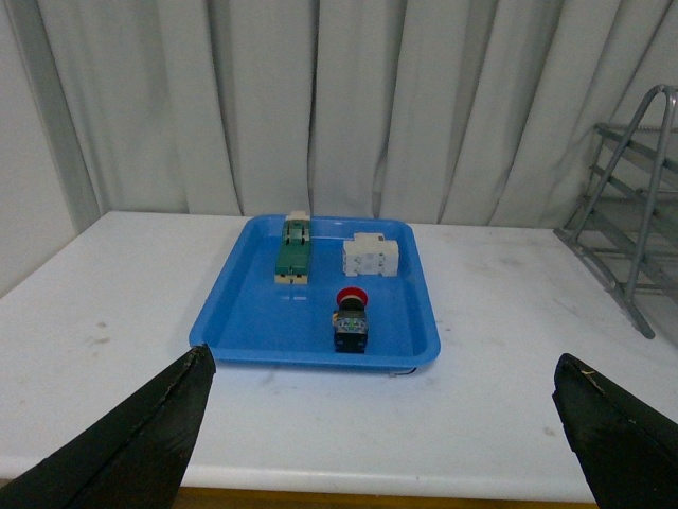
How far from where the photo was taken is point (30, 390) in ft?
1.346

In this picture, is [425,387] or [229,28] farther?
[229,28]

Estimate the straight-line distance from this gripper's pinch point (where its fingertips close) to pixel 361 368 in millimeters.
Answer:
360

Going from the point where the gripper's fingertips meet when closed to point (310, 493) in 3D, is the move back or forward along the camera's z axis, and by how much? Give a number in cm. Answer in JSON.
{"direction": "forward", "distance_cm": 24.4}

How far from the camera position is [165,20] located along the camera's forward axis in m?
0.565

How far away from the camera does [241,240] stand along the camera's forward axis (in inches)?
24.07

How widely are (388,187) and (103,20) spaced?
1.537ft

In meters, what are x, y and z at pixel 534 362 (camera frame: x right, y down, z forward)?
(0.216, 0.112, 0.464)

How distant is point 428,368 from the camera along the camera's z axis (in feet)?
1.484

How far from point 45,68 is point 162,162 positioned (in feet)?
0.642

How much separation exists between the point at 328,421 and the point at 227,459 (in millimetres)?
95

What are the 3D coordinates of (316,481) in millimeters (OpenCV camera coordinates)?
(-18, 181, 344)

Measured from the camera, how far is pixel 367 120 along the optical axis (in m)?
0.639

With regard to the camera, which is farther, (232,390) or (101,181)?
(101,181)

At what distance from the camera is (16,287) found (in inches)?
21.83

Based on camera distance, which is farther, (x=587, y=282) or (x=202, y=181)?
(x=202, y=181)

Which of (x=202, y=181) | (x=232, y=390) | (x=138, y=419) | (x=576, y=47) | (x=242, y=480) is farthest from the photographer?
(x=202, y=181)

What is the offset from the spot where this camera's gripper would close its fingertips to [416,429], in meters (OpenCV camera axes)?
(0.063, 0.134, 0.285)

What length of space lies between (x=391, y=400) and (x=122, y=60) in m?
0.585

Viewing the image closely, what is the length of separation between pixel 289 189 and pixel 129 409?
656mm

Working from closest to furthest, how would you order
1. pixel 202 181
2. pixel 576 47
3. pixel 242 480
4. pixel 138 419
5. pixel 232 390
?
1. pixel 138 419
2. pixel 242 480
3. pixel 232 390
4. pixel 576 47
5. pixel 202 181

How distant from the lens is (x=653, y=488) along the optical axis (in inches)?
2.84

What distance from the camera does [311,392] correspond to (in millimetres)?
420

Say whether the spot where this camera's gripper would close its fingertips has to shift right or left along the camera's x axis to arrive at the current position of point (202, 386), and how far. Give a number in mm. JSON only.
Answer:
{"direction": "left", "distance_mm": 39}

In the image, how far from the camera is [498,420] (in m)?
0.398

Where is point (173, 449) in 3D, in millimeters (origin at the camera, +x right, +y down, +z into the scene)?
(-32, 37, 82)

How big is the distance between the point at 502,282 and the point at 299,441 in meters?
0.373
